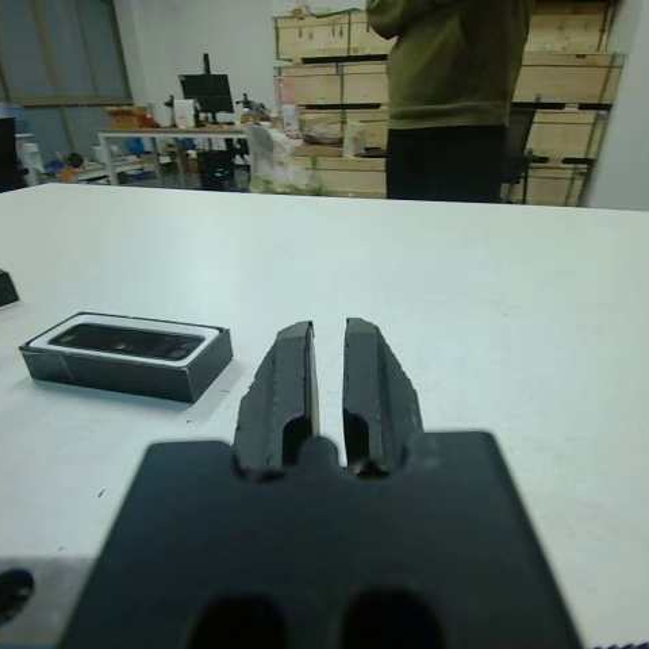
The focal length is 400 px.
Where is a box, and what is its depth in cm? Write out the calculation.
Position in the image: (129, 357)
Endpoints: (25, 342), (224, 367)
Size in the image = sqrt((224 - 25)^2 + (367 - 342)^2) = 201 px
Physical size ≈ 11.3 cm
Distance = focal length * physical size / size in the image = 400 * 11.3 / 201 = 22.5 cm
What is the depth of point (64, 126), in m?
4.009
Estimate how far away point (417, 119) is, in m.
1.126
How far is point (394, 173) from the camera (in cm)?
125.9
